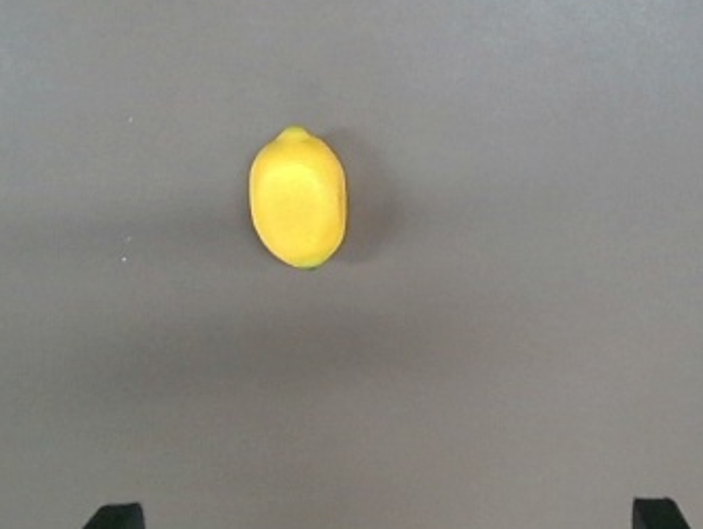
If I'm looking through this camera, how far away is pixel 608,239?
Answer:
54.7 cm
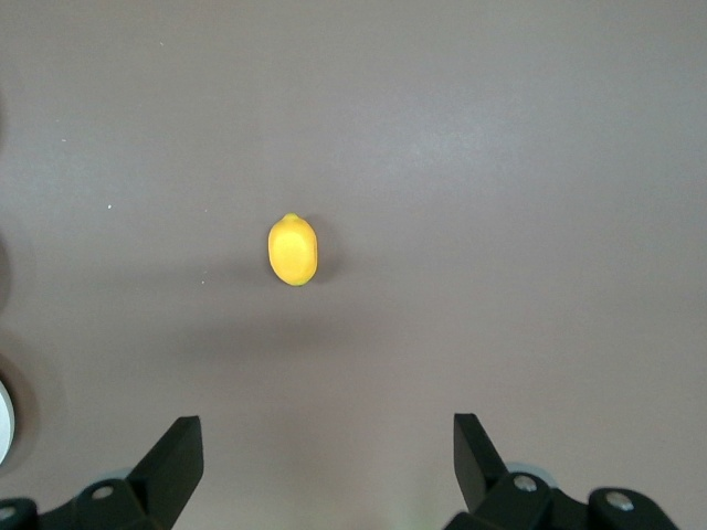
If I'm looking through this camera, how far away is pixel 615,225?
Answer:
55.1 cm
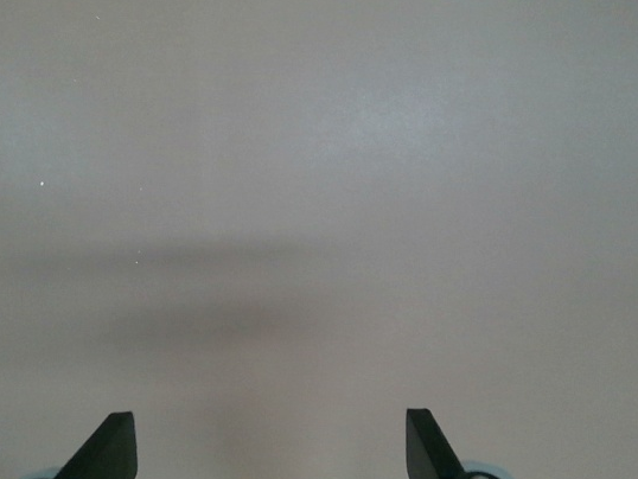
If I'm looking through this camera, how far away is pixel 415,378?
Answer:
62.6 cm
